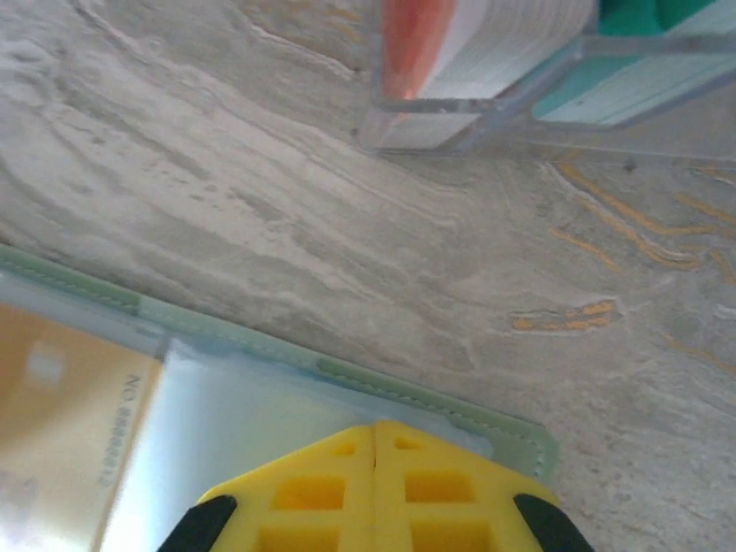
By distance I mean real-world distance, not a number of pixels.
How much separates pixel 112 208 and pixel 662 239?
0.13 metres

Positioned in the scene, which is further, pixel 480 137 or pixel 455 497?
pixel 480 137

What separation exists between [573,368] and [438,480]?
4.8 cm

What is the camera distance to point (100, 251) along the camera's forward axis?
0.11 meters

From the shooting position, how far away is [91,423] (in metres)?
0.10

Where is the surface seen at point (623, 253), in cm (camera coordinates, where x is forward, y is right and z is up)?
(10.0, 5.7, 0.5)

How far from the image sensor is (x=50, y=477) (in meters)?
0.10

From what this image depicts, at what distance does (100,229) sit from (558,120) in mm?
103

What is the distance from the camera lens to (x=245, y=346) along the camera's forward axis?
106mm

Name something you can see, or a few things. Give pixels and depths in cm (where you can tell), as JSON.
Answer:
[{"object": "clear rack", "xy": [460, 115]}, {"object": "empty pocket", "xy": [265, 414], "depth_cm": 9.9}]

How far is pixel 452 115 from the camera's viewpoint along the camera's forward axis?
0.236 ft

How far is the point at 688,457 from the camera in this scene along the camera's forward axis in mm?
101

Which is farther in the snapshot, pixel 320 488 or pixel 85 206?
pixel 85 206

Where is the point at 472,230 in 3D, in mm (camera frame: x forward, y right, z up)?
(102, 23, 10)

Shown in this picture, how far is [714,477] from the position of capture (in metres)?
0.10

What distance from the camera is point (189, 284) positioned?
0.351 feet

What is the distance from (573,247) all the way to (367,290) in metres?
0.05
